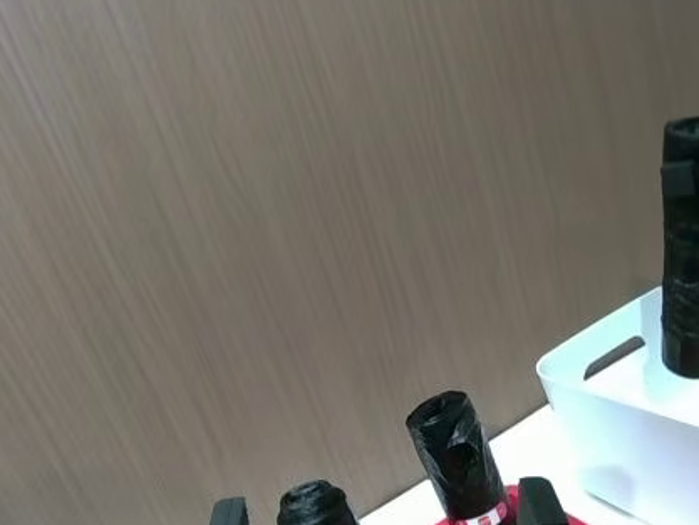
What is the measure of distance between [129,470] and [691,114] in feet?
2.181

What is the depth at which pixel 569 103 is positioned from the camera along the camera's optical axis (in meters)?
0.651

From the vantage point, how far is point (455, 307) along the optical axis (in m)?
0.622

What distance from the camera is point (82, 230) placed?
481 mm

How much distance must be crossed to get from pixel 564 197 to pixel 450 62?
181 millimetres

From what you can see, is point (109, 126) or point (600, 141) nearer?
point (109, 126)

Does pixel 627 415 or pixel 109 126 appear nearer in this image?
pixel 627 415

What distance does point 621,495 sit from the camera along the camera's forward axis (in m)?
0.490

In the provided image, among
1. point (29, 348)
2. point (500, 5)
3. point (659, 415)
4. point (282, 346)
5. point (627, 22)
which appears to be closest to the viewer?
point (659, 415)

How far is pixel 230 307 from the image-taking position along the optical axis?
532 millimetres

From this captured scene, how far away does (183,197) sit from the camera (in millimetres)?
509

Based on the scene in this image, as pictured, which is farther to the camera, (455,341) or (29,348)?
(455,341)

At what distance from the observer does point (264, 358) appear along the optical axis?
0.547 meters

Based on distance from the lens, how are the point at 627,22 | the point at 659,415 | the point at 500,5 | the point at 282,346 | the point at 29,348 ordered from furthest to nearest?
the point at 627,22
the point at 500,5
the point at 282,346
the point at 29,348
the point at 659,415

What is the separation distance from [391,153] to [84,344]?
294 millimetres

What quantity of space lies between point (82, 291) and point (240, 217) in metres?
0.130

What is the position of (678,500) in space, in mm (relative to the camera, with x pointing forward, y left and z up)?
(434, -222, -161)

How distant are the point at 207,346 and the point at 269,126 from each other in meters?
0.182

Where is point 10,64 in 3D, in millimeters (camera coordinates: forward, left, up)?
(453, 229, 134)

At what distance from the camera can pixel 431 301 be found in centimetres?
61.0

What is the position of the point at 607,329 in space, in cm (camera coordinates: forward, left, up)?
(56.3, -22.2, -5.8)

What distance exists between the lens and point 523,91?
62.8 cm

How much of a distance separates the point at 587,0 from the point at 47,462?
2.058ft
